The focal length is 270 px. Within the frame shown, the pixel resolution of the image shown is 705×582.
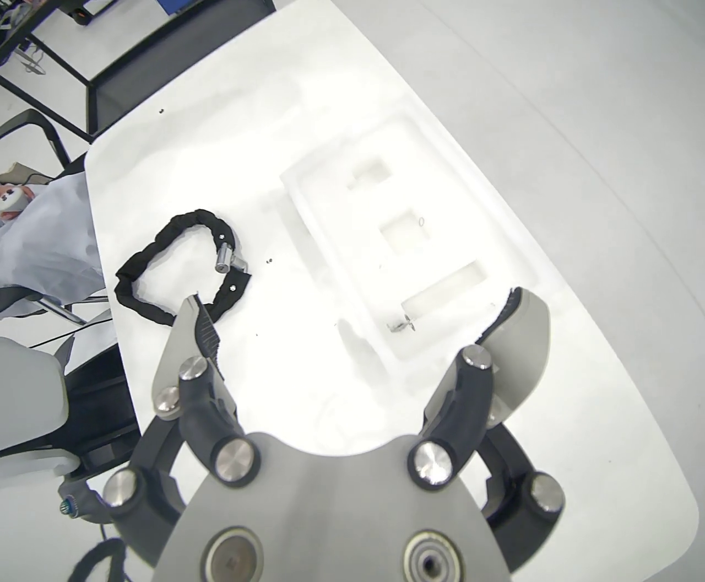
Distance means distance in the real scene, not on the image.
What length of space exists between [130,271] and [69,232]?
23.6 centimetres

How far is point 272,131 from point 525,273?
1.387ft

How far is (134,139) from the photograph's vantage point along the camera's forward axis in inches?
19.75

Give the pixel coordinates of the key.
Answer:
[401,326]

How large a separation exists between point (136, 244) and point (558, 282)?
61.4 centimetres

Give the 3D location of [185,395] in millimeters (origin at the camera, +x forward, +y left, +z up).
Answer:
(79, 48, -35)

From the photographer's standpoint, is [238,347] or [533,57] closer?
[238,347]

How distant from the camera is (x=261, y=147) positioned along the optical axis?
42.5cm

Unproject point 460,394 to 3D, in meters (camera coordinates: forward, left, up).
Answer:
(0.071, -0.033, -0.031)

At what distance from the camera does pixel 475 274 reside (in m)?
0.287

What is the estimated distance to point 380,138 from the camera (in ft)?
1.113

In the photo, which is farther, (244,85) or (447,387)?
(244,85)

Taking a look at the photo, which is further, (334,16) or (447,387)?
(334,16)

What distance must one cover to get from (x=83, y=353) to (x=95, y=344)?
2.34 inches

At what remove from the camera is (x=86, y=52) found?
1.813 metres

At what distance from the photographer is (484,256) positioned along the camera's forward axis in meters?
0.287

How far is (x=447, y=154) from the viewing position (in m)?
0.312

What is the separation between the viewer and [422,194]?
316 mm
